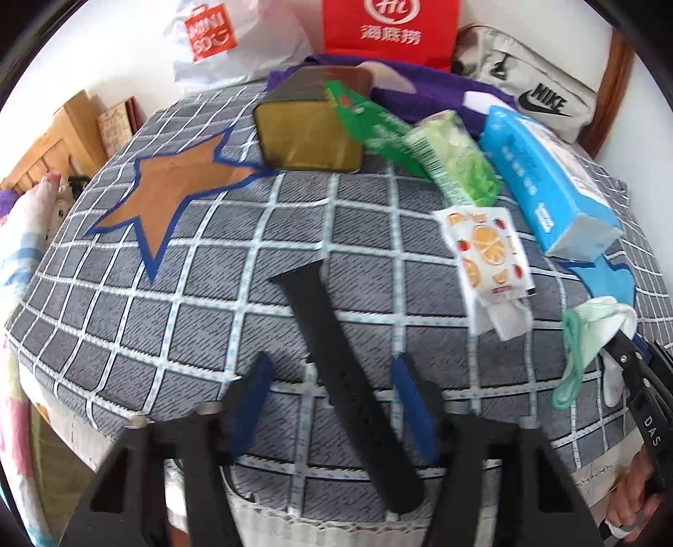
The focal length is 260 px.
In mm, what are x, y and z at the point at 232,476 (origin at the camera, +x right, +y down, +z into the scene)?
(-46, 85, 91)

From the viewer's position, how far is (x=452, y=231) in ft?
0.427

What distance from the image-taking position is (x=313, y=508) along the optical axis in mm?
86

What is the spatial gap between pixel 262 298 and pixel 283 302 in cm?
1.2

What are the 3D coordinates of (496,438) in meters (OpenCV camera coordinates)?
(0.053, 0.047, 0.061)

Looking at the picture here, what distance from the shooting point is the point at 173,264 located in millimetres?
145

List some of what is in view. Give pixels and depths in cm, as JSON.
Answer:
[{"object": "strap", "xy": [336, 358], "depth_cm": 11.9}]

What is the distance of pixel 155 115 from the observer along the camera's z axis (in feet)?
0.905

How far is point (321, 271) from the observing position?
0.465 feet

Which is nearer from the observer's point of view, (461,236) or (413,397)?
(413,397)

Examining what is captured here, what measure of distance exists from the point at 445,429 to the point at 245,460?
87 mm

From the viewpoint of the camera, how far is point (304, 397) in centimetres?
11.2

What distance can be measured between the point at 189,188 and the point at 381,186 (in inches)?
6.15

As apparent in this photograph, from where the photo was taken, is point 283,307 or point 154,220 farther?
point 154,220

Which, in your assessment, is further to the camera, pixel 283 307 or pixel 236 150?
pixel 236 150

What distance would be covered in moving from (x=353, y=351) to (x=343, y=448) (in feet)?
0.153

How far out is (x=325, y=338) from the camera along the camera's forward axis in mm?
124

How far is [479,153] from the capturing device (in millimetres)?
153
